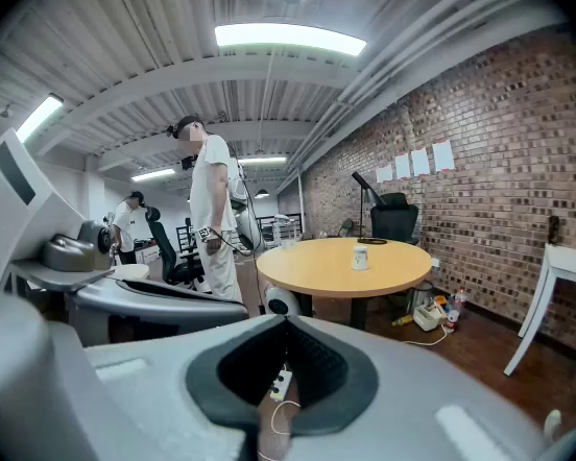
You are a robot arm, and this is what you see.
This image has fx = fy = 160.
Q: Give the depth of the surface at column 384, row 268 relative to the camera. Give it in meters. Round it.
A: 0.6
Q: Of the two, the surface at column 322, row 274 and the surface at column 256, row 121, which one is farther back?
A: surface at column 256, row 121
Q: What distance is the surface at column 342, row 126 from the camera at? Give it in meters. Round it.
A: 2.8
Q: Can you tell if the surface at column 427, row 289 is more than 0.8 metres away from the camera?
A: yes
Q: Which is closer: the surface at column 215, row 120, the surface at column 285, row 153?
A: surface at column 215, row 120
